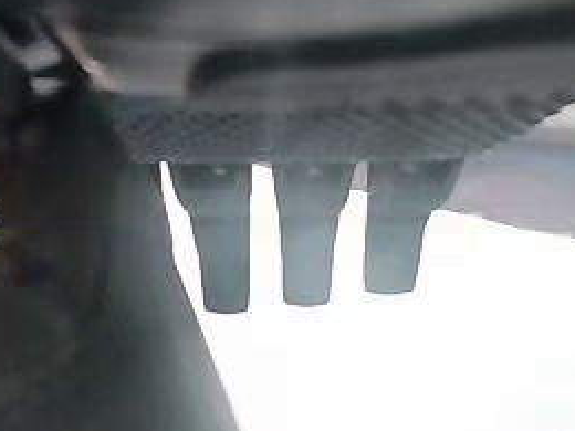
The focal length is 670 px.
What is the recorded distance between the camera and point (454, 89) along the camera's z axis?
0.068 metres

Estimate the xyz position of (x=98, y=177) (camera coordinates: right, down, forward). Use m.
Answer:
(-0.017, -0.003, 0.060)

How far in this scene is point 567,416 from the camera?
568 millimetres

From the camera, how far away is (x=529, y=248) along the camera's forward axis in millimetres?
838

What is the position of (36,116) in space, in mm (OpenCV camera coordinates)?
(-21, -8, 58)

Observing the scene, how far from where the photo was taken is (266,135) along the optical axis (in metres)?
0.073

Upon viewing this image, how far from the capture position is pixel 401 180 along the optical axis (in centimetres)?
10.0

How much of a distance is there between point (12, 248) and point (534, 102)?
52 millimetres

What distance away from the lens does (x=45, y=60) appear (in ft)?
0.192

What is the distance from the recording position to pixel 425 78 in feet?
0.216

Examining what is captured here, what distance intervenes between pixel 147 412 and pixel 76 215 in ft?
0.065

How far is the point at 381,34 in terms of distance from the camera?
60 mm

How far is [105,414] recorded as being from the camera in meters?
0.059

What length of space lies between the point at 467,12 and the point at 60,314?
4.3 cm

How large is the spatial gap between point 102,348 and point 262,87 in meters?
0.028

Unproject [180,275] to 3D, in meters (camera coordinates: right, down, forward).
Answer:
(-0.011, 0.006, 0.067)
